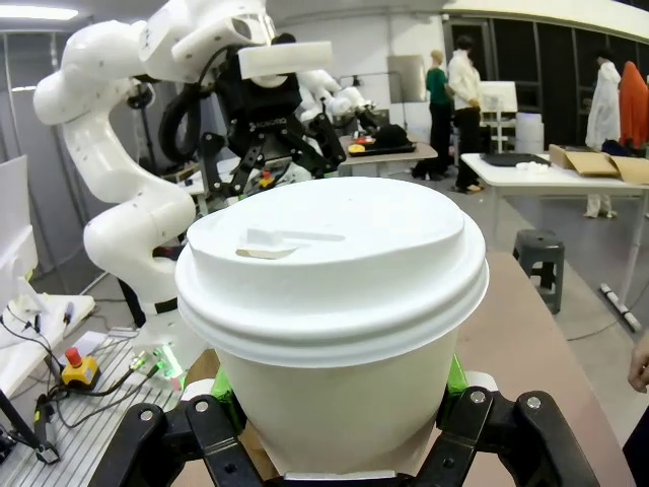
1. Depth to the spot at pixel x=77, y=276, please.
about 128.3 inches
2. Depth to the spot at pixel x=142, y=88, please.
about 72.8 inches
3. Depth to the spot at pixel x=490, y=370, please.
about 19.3 inches
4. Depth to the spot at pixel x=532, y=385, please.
about 17.5 inches
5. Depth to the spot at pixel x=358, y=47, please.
about 211.7 inches
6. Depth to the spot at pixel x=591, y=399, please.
about 15.3 inches
